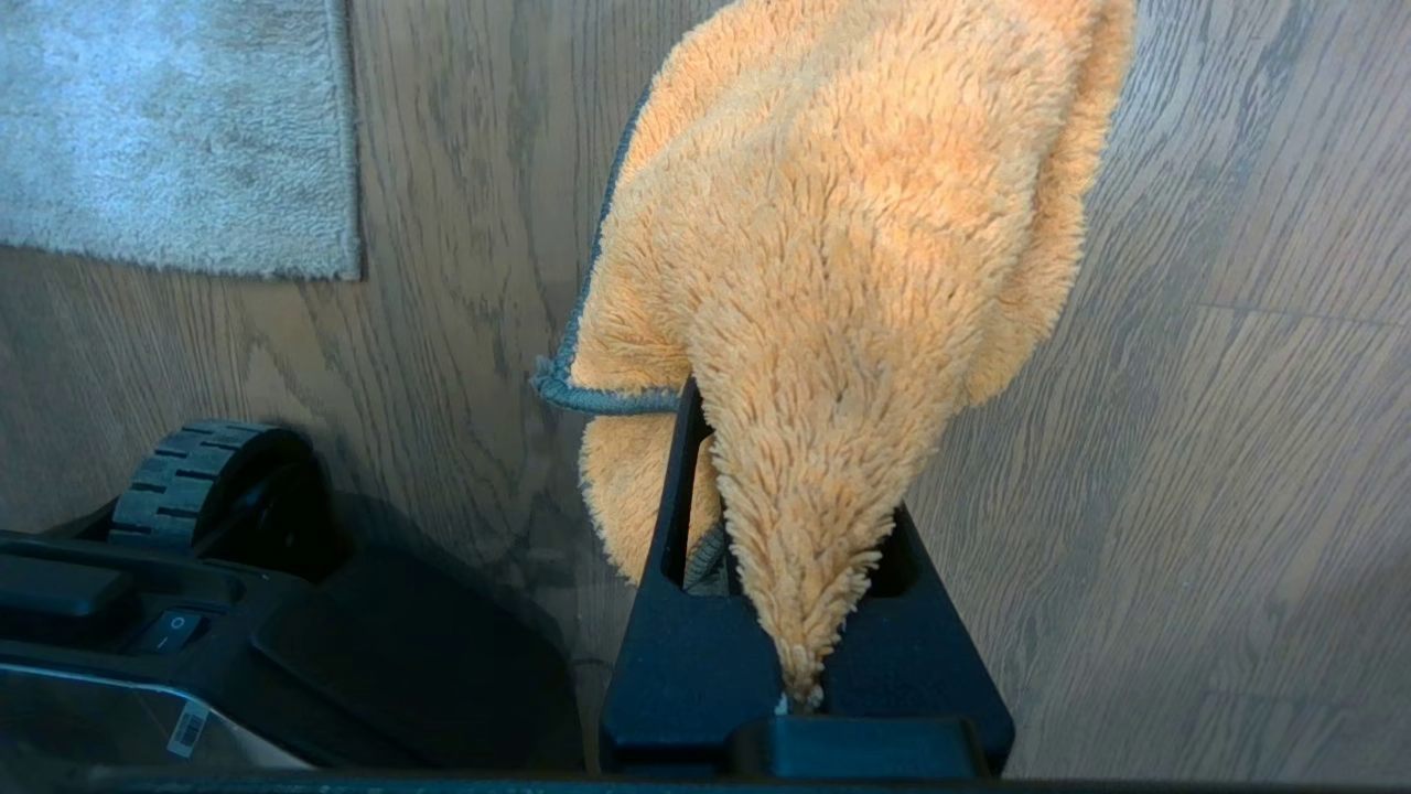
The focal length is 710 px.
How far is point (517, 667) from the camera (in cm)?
51.3
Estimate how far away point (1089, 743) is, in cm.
61.0
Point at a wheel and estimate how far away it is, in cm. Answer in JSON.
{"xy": [217, 455], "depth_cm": 43.1}
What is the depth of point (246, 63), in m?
0.402
